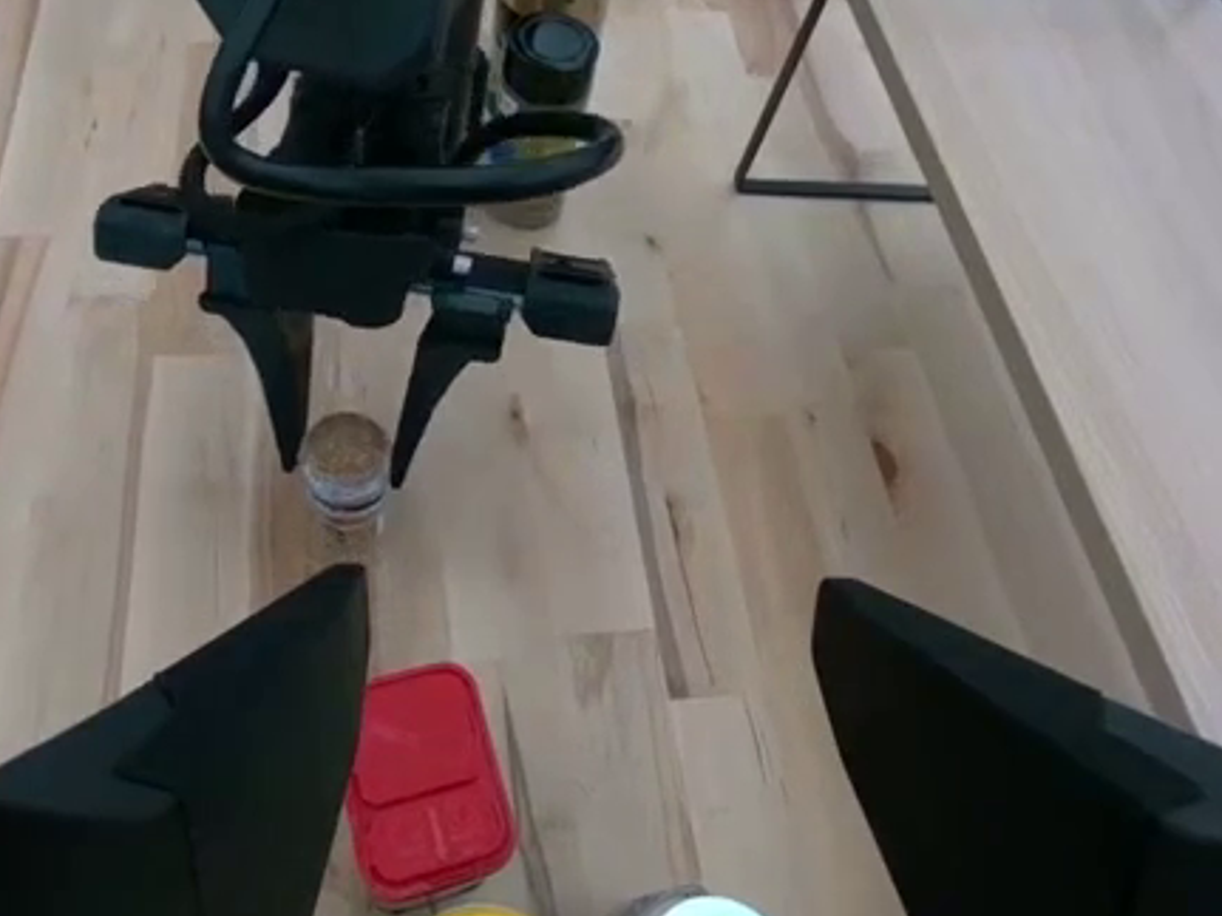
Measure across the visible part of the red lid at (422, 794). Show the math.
Actual size ≈ 6.5 cm
Opposite edges: (389, 675), (448, 888)
Apparent size = sqrt((448 - 389)^2 + (888 - 675)^2) = 221 px
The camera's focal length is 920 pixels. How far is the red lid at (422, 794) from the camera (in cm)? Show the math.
Depth = focal length * actual size / apparent size = 920 * 6.5 / 221 = 27.1 cm
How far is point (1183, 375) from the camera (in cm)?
31.9
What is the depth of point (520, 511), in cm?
42.2
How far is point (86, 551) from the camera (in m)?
0.385
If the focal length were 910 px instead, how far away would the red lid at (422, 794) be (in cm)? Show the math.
Depth = focal length * actual size / apparent size = 910 * 6.5 / 221 = 26.8 cm
